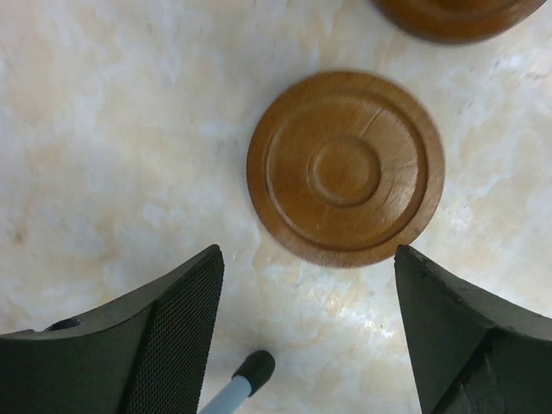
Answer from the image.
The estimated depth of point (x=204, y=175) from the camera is 228 mm.
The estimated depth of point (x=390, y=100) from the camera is 195 mm.
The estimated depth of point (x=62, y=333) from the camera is 66 mm.
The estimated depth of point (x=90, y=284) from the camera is 254 mm.
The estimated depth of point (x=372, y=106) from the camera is 198 mm.
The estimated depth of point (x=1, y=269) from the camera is 263 mm.
